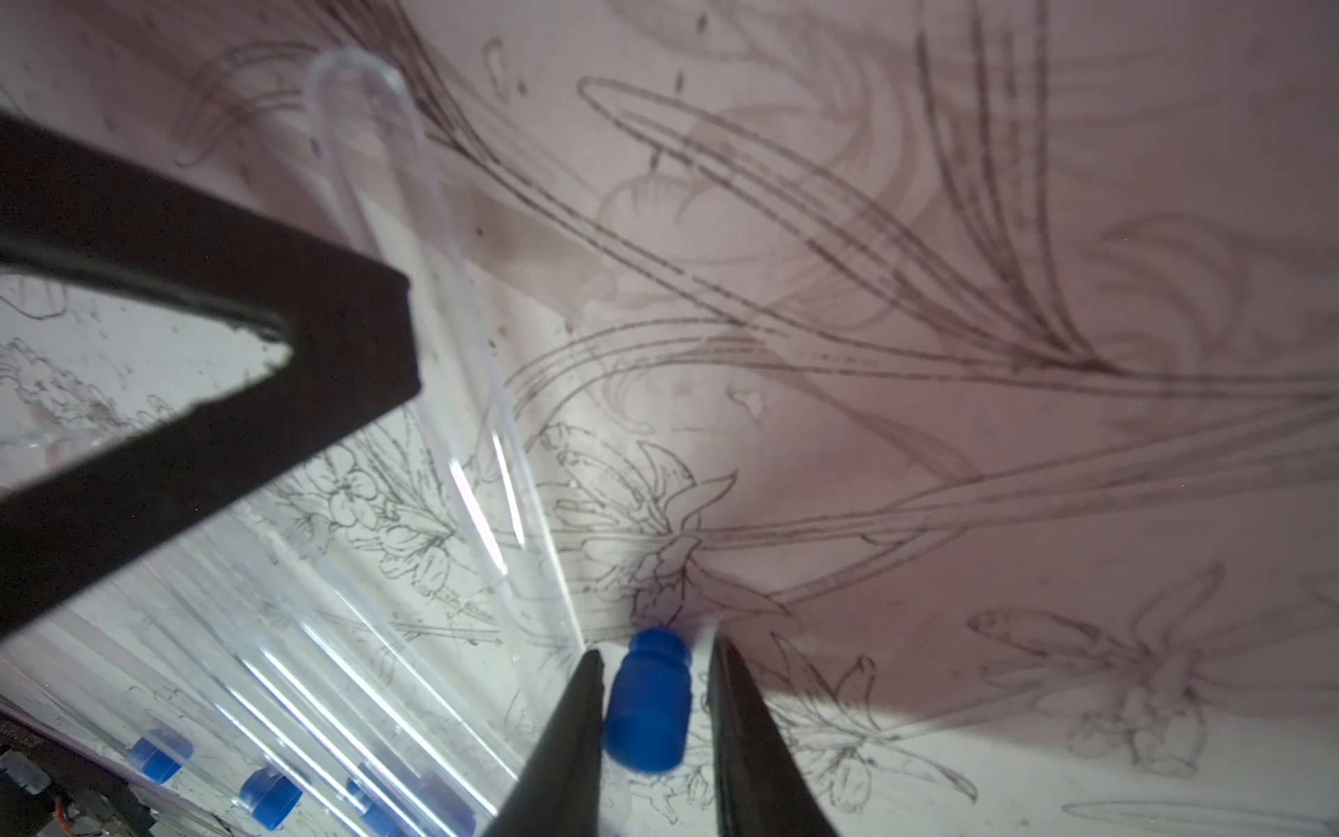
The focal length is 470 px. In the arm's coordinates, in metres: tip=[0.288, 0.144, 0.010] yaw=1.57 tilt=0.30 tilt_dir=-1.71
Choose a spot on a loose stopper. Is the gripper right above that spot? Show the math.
Loose stopper: at (648, 699)
Spot straight below the gripper: (661, 678)
Error right in the image ≈ 0.002 m
Error up in the image ≈ 0.010 m, after correcting for the viewing angle (in raw pixels, the point is below the landing spot)
Image right, in the arm's axes = (cos(yaw), sin(yaw)) = (cos(1.57), sin(1.57)) = (0.001, 1.000)
Image up, in the arm's axes = (-sin(yaw), cos(yaw)) = (-1.000, 0.001)
Move = error right · image right + error up · image up = 0.002 · (0.001, 1.000) + 0.010 · (-1.000, 0.001) = (-0.010, 0.002) m
Goal = tip + move = (0.288, 0.144) + (-0.010, 0.002) = (0.278, 0.146) m
Length of the move = √((-0.010)² + 0.002²) = 0.010 m
Lined up (within 0.02 m)? 0.010 < 0.02, so yes
